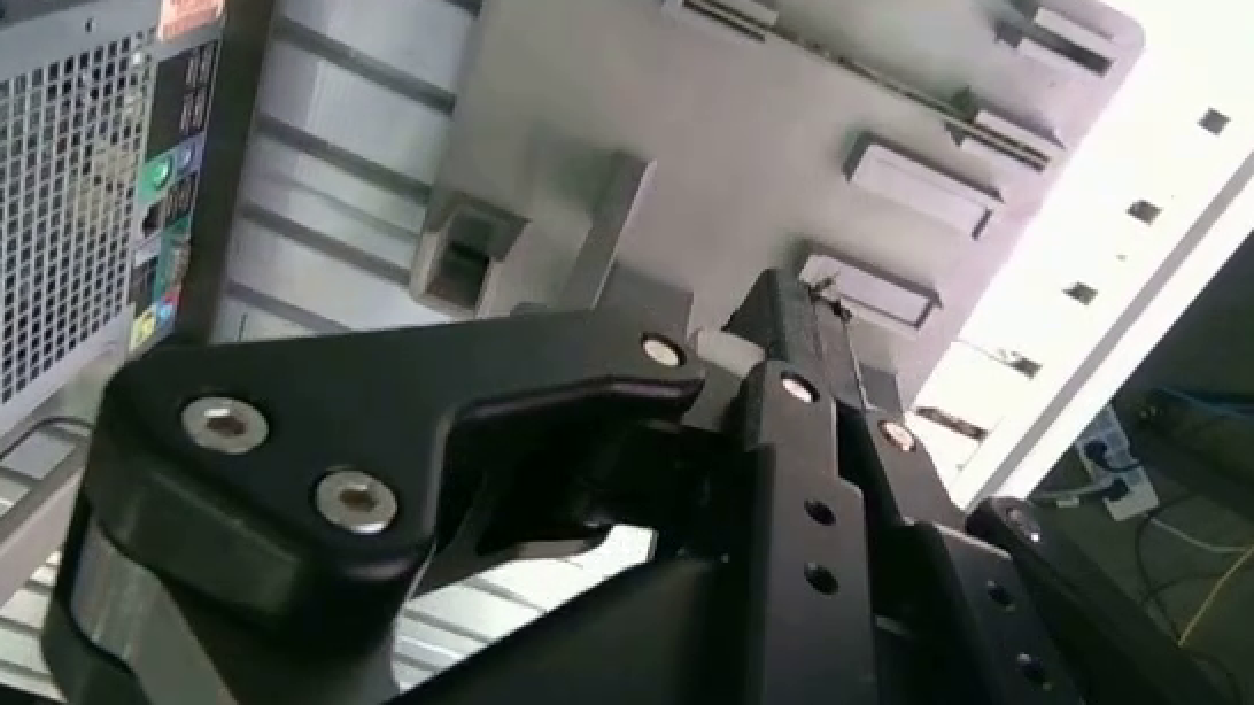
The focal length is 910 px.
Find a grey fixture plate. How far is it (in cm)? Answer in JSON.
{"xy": [589, 74], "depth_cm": 32.4}
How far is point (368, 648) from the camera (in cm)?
7.2
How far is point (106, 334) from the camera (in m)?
0.32
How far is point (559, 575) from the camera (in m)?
0.46
